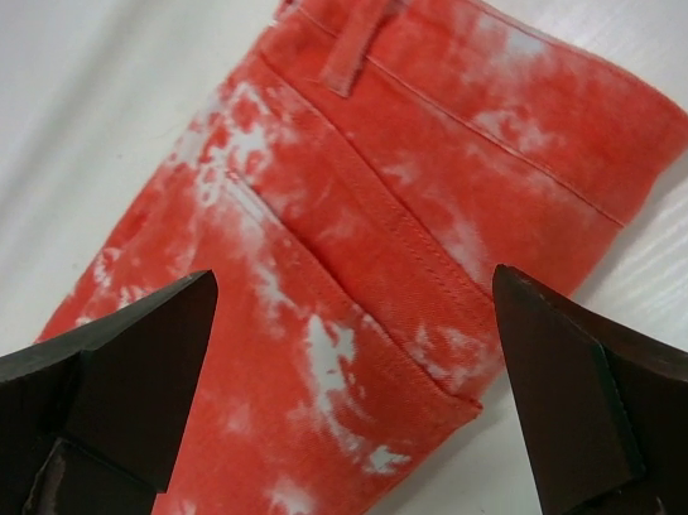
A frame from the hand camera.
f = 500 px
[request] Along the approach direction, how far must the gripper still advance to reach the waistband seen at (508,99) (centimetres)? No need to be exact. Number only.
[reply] 7
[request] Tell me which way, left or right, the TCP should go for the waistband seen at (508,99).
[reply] right
